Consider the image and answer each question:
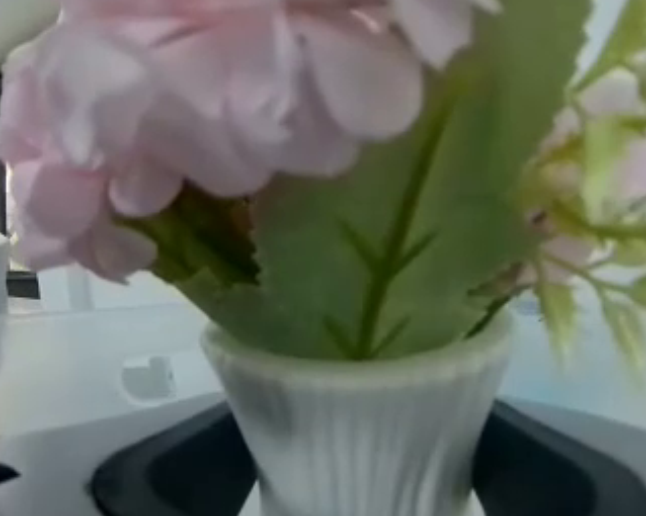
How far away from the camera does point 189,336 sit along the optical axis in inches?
19.57

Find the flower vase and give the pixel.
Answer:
[367, 488]

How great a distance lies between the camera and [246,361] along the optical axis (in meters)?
0.064

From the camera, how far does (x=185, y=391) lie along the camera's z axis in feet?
1.398

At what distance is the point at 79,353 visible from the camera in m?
0.475

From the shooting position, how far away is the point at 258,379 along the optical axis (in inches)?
2.49

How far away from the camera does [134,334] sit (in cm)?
51.7

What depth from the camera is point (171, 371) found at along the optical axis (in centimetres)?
45.2

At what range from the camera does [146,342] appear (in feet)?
1.636
